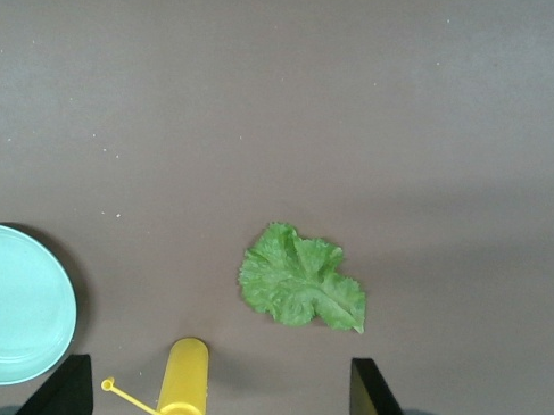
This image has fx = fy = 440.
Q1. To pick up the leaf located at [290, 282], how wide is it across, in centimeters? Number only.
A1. 10.8

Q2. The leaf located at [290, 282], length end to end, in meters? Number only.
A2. 0.157

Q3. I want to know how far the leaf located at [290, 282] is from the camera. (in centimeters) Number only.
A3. 52.1

